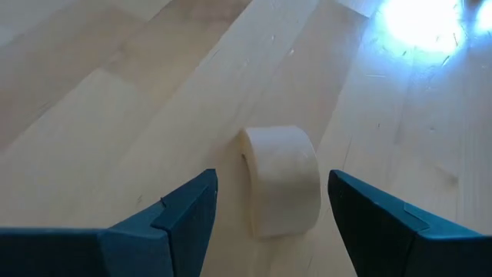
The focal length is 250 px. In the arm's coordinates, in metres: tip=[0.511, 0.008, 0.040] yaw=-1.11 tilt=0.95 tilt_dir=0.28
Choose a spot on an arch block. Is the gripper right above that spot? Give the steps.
Arch block: at (280, 179)
Going straight down, the gripper lands at: (261, 196)
Gap right in the picture ≈ 0.009 m
Gap up in the picture ≈ 0.007 m
Picture right, in the arm's axes = (cos(yaw), sin(yaw)) = (cos(-1.11), sin(-1.11)) = (0.445, -0.896)
Picture up, in the arm's axes = (-sin(yaw), cos(yaw)) = (0.896, 0.445)
Move = gap right · picture right + gap up · picture up = 0.009 · (0.445, -0.896) + 0.007 · (0.896, 0.445) = (0.010, -0.005) m
Goal = tip + move = (0.511, 0.008) + (0.010, -0.005) = (0.521, 0.003) m
Length of the move = √(0.010² + (-0.005)²) = 0.011 m
Lined up (within 0.02 m)? 0.011 < 0.02, so yes
